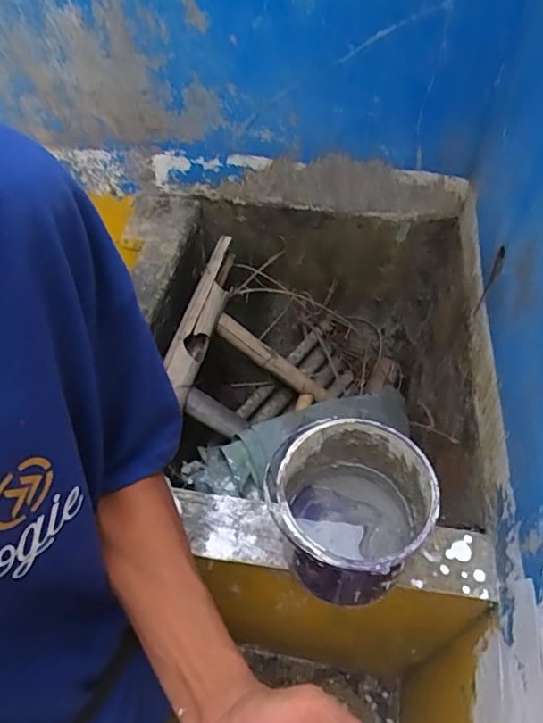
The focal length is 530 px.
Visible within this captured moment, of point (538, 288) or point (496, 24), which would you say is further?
point (496, 24)

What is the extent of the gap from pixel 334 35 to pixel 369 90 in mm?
131

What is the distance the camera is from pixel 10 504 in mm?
270

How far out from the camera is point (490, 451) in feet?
2.761

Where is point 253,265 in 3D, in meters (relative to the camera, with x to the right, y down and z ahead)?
(-0.050, -0.262, 1.446)

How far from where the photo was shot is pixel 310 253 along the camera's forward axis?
1413 mm

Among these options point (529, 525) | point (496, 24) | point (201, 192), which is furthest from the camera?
point (201, 192)

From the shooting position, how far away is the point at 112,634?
0.441 metres

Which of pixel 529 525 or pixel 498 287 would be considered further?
pixel 498 287

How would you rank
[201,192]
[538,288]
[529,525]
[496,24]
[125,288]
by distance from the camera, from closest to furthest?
[125,288] < [529,525] < [538,288] < [496,24] < [201,192]

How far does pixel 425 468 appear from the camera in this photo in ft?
2.139

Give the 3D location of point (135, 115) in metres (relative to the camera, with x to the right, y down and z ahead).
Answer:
(-0.303, -0.548, 1.180)

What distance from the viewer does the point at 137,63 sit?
1099 millimetres

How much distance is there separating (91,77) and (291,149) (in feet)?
1.481

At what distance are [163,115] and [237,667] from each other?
1.129 meters

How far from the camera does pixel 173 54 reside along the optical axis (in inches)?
42.19

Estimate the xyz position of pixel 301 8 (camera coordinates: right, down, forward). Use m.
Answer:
(0.056, -0.657, 0.986)

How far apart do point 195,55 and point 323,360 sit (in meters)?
0.866

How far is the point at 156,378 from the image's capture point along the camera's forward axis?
0.385 metres

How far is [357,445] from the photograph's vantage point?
729 millimetres

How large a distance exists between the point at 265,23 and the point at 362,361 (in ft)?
3.193

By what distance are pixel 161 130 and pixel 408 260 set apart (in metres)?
0.705

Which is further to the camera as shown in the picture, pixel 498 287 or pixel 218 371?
pixel 218 371
